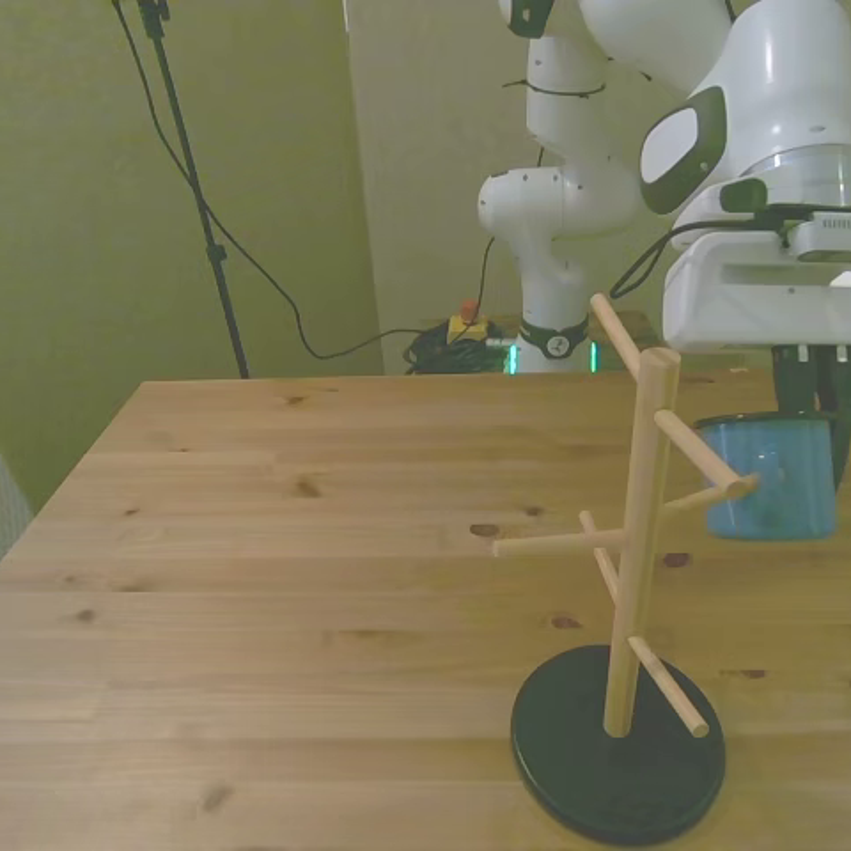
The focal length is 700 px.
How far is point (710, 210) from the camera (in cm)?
45.9
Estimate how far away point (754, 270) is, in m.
0.47
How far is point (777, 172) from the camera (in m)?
0.46
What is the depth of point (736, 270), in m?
0.47
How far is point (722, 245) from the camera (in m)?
0.47
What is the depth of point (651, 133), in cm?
57.6
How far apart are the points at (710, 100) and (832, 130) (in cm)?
9.7
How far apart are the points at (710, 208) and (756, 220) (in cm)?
3.6
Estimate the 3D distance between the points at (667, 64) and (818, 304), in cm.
34.8
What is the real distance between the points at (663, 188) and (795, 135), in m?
0.11
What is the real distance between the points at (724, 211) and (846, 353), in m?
0.13
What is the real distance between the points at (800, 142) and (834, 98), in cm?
4.0
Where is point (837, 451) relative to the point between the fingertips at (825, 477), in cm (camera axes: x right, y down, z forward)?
0.4, -1.8, -0.8
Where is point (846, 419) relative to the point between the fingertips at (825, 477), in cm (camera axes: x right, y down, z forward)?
1.2, -3.9, -0.4
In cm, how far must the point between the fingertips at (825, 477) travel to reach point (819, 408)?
4.6
